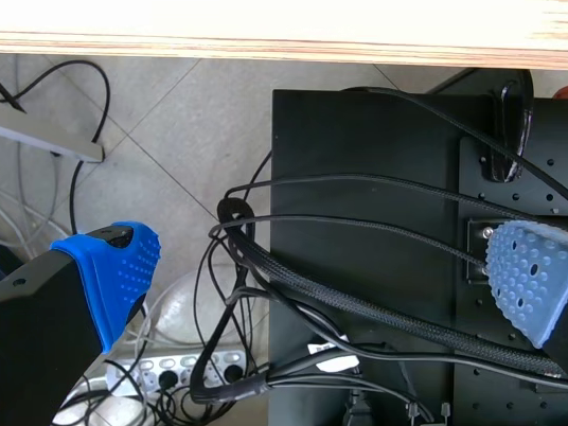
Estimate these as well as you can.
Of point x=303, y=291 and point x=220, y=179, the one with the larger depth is point x=220, y=179.
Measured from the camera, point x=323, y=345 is 34.8 cm away.
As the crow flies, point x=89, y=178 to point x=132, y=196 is 9.7 cm.
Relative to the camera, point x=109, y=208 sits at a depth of 87.1 cm.
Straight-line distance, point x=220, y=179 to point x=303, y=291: 57.3 cm.
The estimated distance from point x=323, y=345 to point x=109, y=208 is 66.7 cm.
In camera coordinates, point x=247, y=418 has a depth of 90.2 cm.
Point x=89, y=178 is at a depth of 86.8 cm.
